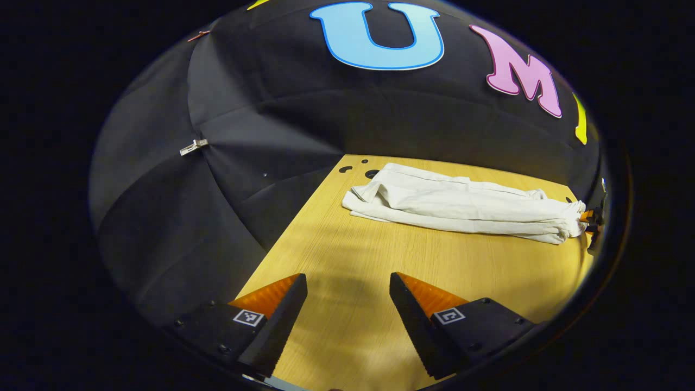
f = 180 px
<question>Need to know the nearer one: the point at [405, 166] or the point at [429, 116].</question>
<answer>the point at [429, 116]</answer>
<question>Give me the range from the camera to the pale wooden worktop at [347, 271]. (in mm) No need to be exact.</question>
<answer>about 272 mm</answer>
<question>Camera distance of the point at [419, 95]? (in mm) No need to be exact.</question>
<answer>about 344 mm</answer>
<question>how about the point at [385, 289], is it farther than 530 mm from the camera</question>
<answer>no</answer>
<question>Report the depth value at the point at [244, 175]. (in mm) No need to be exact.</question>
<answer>about 571 mm</answer>
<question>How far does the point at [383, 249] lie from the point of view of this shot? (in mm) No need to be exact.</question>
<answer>about 303 mm</answer>
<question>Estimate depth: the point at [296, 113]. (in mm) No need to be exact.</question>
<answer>about 485 mm</answer>
